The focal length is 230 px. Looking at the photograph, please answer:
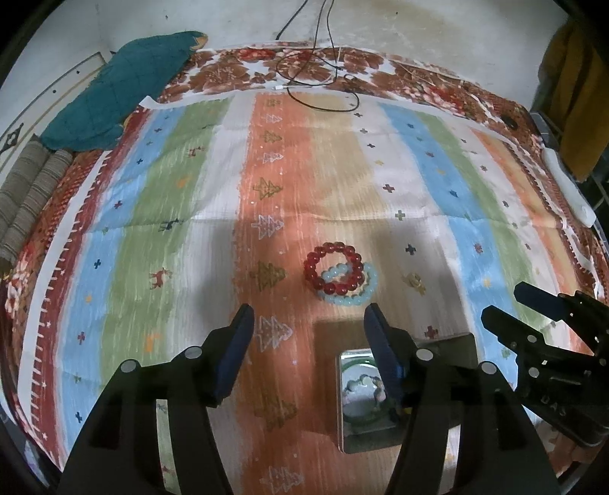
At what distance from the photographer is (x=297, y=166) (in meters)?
0.356

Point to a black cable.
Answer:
(320, 79)

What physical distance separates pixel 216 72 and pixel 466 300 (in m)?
0.853

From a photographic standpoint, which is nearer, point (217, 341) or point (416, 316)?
point (217, 341)

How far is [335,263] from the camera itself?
279 millimetres

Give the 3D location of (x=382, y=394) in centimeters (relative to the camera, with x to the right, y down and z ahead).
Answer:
(7.8, 15.0, 20.5)

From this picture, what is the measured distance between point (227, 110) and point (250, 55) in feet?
1.304

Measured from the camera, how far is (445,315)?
255 mm

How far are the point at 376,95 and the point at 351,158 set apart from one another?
35.6cm

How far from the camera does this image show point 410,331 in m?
0.246

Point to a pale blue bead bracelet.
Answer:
(356,292)

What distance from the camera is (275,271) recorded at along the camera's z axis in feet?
0.870

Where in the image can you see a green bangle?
[356,371]

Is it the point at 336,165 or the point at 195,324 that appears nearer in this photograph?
the point at 195,324

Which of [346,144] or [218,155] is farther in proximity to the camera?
[346,144]

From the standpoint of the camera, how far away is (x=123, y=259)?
0.251 meters

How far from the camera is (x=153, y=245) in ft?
0.870

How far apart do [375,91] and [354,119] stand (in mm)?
233

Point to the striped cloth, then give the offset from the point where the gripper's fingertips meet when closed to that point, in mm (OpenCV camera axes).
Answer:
[189,212], offset (-166, -89, 164)

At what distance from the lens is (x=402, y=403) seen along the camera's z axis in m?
0.063

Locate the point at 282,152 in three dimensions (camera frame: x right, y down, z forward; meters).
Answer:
(-0.044, -0.166, 0.369)

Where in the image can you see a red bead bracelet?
(334, 269)

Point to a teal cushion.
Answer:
(121, 87)
